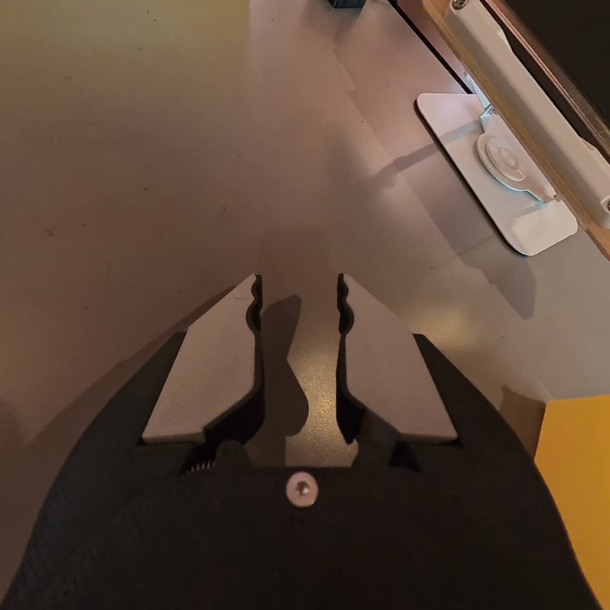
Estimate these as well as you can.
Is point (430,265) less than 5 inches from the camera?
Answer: no
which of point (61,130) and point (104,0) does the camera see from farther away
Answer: point (104,0)
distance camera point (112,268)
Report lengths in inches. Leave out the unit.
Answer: 5.6
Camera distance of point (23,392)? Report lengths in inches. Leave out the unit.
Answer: 4.5
